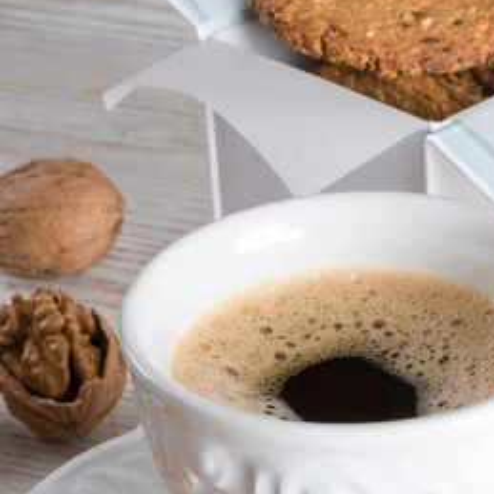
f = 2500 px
From this vantage point, how far off is the open box flap located at x=281, y=113? (Unit: cm) -> approx. 52.8 cm
Report the depth value at the cup rim located at x=382, y=432. (Unit: cm) -> approx. 36.6 cm
